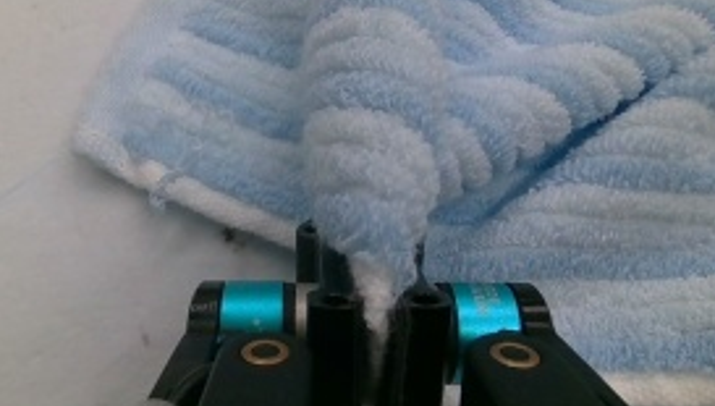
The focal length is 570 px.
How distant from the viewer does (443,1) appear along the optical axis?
153 millimetres

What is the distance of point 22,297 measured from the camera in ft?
0.340

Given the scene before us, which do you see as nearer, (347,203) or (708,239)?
(347,203)

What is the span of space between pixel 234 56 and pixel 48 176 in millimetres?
48

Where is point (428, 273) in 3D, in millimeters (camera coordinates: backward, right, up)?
(-102, 12, -13)

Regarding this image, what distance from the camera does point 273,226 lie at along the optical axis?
0.097 meters

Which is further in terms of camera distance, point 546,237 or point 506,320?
point 546,237

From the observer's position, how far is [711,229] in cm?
11.6

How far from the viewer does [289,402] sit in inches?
2.39

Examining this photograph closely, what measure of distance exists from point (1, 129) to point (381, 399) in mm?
102

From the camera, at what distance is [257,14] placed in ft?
0.426

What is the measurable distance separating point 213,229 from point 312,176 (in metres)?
0.020

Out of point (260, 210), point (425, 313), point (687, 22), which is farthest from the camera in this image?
point (687, 22)

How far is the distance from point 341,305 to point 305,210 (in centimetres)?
2.6

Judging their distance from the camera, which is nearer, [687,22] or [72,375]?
[72,375]

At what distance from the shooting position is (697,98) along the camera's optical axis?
130 mm

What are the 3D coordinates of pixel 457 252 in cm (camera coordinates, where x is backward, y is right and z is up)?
(-10.3, 1.7, -0.9)

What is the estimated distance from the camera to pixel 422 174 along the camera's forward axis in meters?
0.100

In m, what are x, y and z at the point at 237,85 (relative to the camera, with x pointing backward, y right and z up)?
(-0.117, -0.025, 0.024)

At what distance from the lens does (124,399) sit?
0.099 metres

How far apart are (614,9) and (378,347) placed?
0.123 meters

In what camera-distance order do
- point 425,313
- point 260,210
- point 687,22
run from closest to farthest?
point 425,313 < point 260,210 < point 687,22

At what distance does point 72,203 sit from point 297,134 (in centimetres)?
5.1
